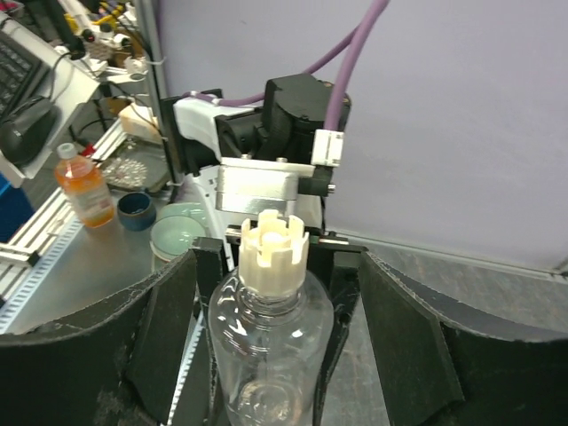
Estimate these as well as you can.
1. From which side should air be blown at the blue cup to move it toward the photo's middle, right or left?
Left
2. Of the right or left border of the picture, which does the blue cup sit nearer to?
Left
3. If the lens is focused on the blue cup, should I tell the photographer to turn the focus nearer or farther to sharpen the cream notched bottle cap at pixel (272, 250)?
Nearer
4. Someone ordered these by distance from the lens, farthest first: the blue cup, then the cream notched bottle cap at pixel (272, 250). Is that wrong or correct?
Correct
